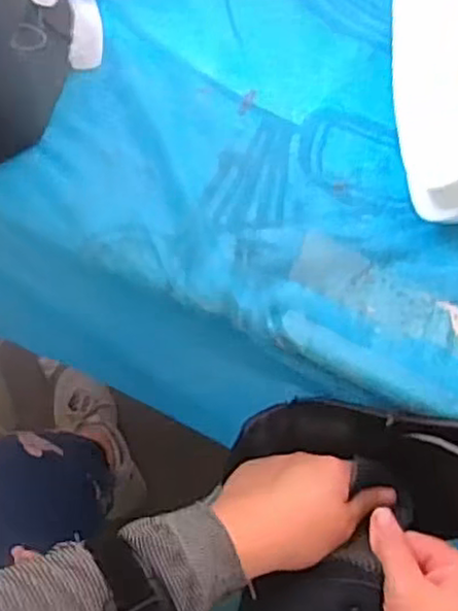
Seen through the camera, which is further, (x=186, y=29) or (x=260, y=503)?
(x=186, y=29)

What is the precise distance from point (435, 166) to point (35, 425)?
0.945 metres

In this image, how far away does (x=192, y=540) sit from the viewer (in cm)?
41.0

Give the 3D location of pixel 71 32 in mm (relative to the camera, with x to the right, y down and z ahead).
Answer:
(-144, -249, 623)

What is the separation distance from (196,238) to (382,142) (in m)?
0.189

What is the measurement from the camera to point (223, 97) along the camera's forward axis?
1.995 ft

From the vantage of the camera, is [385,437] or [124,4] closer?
[385,437]

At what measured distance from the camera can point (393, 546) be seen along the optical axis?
447 millimetres

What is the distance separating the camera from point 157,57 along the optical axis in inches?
24.60

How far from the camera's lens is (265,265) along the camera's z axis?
0.519 m

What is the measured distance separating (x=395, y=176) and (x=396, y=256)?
3.03 inches

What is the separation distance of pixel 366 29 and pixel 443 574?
0.478 m

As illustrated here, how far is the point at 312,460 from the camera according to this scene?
0.488m

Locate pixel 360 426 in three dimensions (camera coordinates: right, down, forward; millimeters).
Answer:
(93, 86, 512)

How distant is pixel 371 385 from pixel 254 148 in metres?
0.219

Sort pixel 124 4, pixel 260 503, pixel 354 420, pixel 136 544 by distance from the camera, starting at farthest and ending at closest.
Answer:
pixel 124 4, pixel 354 420, pixel 260 503, pixel 136 544

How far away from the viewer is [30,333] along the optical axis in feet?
2.290

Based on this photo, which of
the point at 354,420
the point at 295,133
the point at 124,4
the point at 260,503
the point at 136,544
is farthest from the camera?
the point at 124,4

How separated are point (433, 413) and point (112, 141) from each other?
0.321 m

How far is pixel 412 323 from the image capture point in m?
0.508

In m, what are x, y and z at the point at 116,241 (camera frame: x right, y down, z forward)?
(-0.084, -0.048, 0.513)

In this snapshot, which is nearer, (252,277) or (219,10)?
(252,277)

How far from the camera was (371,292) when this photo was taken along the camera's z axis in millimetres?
517
